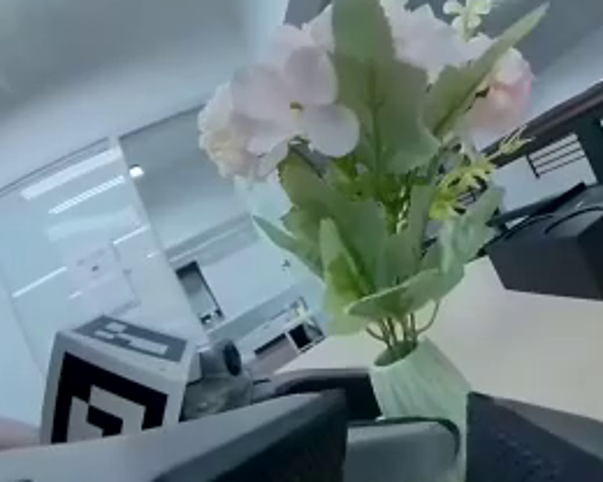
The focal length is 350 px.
Need depth of the spot at pixel <107, 170> from the camera. Give it in cm.
=> 246 cm
How far is the spot at pixel <228, 56> from where the picture was taken? Give it in cm.
=> 259 cm
how far away is the spot at pixel <179, 93> from the camera in this shot
Give it in cm.
=> 253 cm
Can you tell how much farther the camera is from the spot at pixel <300, 344> than from the spot at pixel <131, 239>? Give it in cm.
=> 140 cm
Which sits in front relative to the camera, the spot at pixel <543, 344> or the spot at pixel <177, 325>?
=> The spot at pixel <543, 344>
